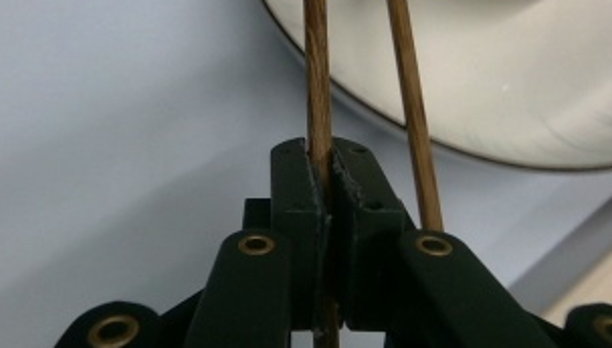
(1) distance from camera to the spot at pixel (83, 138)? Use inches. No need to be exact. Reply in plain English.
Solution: The distance between the lens and the spot at pixel (83, 138) is 6 in.
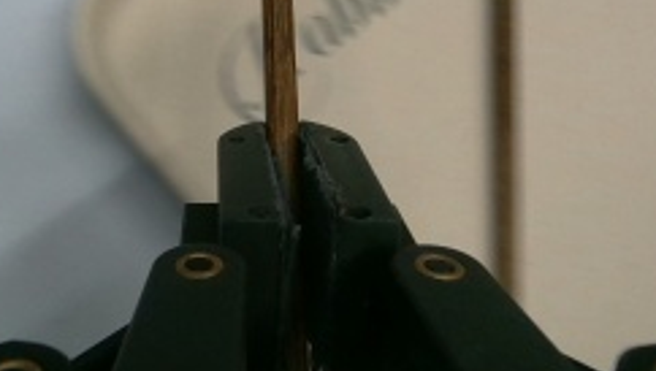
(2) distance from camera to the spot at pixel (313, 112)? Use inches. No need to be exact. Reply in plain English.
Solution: The distance between the lens and the spot at pixel (313, 112) is 6 in.
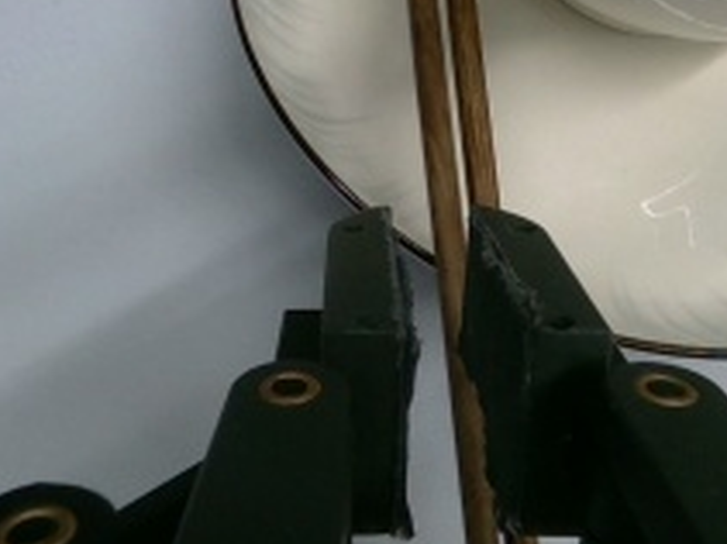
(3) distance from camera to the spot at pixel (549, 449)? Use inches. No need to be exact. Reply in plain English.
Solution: The distance between the lens and the spot at pixel (549, 449) is 3 in.
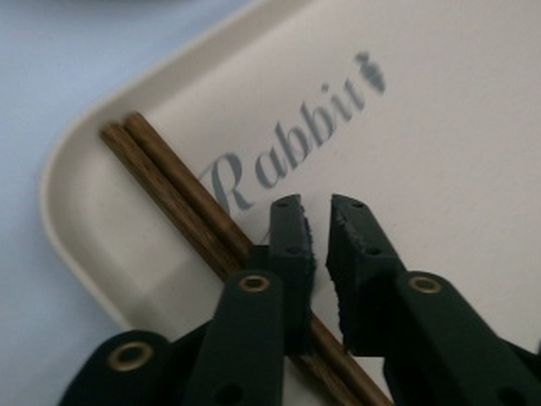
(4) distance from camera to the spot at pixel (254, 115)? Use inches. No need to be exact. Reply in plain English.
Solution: The distance between the lens and the spot at pixel (254, 115) is 5 in.
